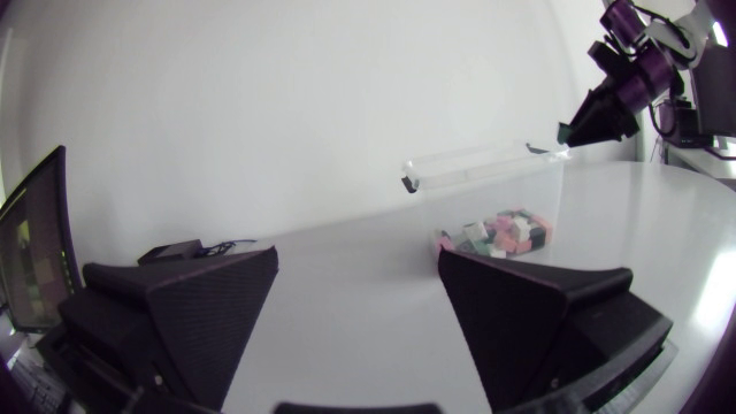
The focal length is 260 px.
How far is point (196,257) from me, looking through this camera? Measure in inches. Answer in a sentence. The depth at point (196,257) is 26.5 in.
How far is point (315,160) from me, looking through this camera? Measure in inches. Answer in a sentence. The depth at point (315,160) is 29.2 in.
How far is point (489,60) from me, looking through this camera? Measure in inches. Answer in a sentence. The depth at point (489,60) is 27.5 in.
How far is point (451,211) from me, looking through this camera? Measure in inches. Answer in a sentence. The depth at point (451,211) is 14.1 in.
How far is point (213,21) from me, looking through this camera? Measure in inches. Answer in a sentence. The depth at point (213,21) is 24.4 in.
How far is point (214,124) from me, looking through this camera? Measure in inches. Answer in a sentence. The depth at point (214,124) is 27.4 in.
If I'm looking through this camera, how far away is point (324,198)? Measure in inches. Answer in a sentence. The estimated depth of point (324,198) from the camera is 30.2 in.
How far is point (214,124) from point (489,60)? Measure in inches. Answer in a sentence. As the crow flies, point (214,124) to point (489,60) is 35.3 in.
